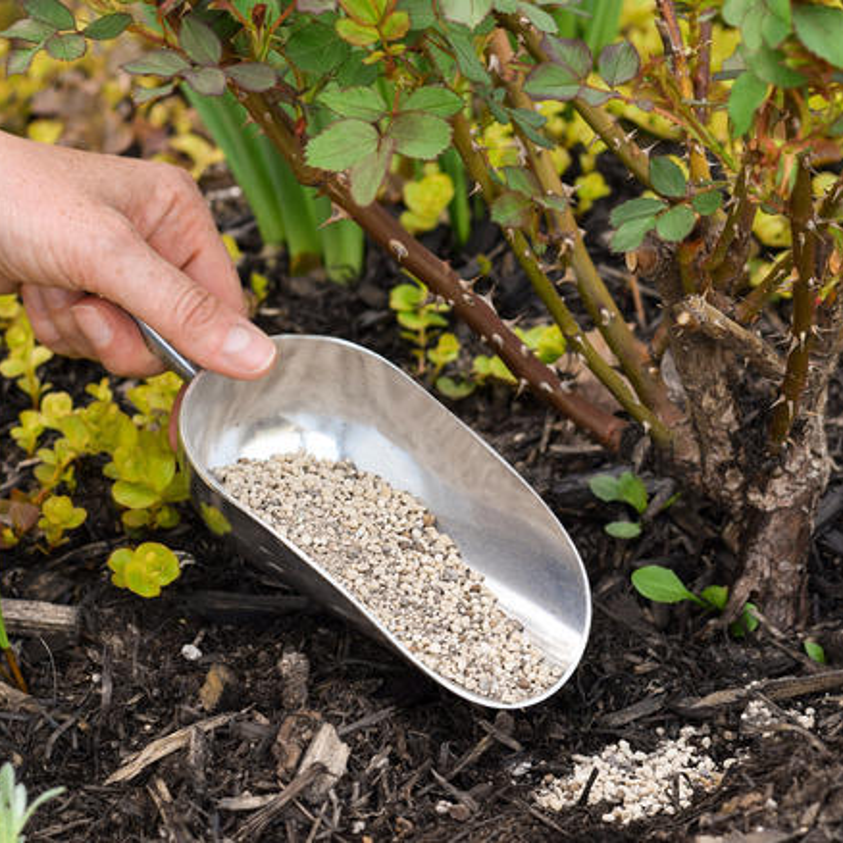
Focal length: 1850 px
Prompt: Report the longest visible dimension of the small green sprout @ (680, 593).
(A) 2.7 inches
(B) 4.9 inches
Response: A

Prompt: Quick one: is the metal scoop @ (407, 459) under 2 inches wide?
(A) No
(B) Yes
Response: A

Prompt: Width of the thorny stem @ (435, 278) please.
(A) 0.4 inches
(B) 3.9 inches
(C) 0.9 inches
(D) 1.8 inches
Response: A

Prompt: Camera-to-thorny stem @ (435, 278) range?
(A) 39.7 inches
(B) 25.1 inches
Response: B

